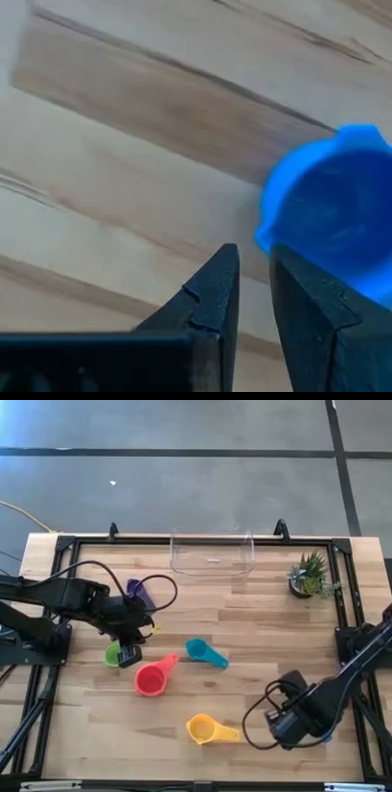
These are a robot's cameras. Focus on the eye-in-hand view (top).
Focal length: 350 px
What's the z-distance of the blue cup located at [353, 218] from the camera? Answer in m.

Around 0.190 m.

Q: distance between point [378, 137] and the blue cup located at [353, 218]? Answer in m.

approx 0.062 m

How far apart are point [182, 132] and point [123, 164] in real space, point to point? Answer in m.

Estimated: 0.035 m.

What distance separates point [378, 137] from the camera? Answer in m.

I'd estimate 0.140 m.

